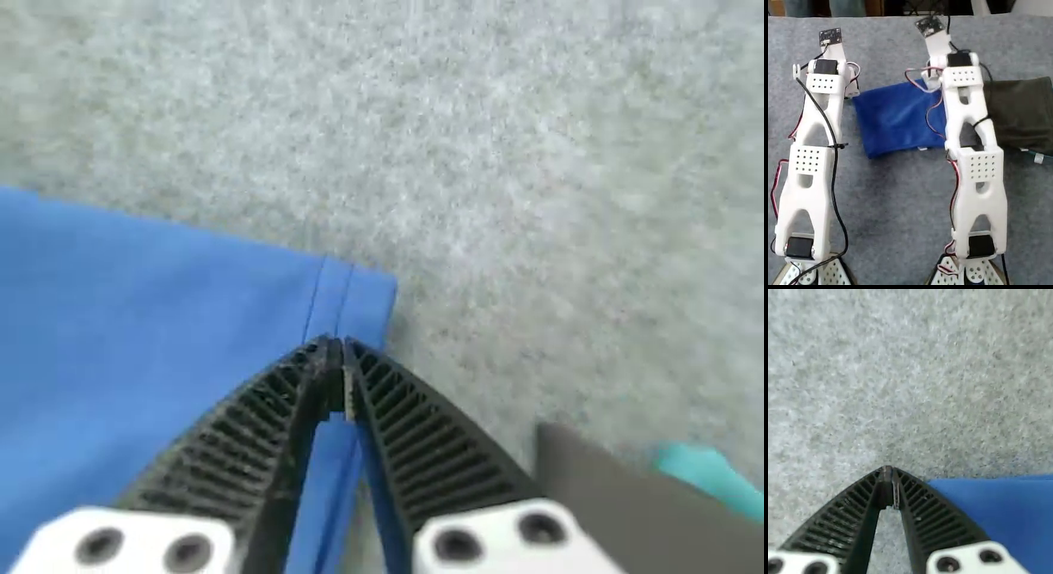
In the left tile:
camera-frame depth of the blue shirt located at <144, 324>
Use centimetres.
14.4
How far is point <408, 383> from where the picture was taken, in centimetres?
11.3
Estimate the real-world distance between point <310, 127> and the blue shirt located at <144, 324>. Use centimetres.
7.1
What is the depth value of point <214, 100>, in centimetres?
15.3
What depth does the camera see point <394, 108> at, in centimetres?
16.0
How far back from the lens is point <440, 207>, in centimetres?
16.3
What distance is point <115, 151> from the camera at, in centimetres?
15.0
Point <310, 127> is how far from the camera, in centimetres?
15.7
